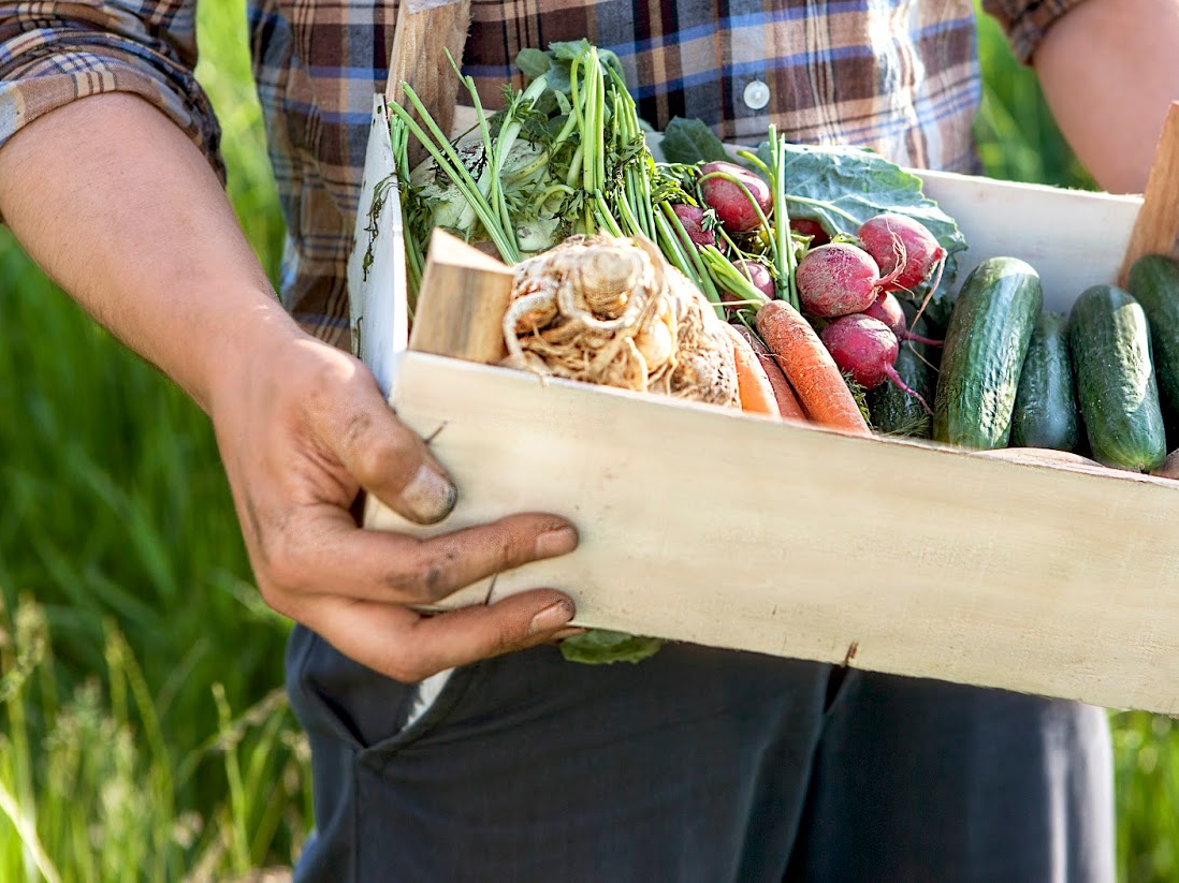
Q1. distance the leafy green at pixel x=859, y=191 and the green cucumber at pixel x=986, y=353
A1. 12.9 centimeters

Q2. Judging by the image, how wide do you think the green cucumber at pixel x=986, y=353 is?
A2. 3.9 centimeters

